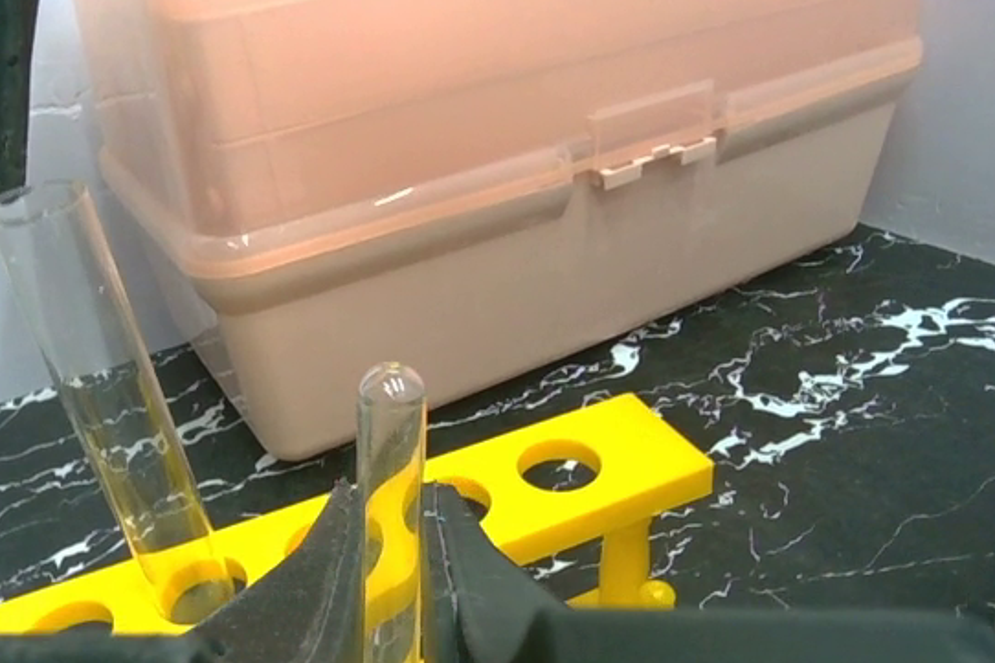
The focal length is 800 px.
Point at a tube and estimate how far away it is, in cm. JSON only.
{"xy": [41, 217], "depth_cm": 12.5}
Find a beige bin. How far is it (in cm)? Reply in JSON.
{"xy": [461, 151], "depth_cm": 32.5}
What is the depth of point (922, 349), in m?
0.396
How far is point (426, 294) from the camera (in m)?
0.347
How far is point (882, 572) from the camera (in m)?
0.283
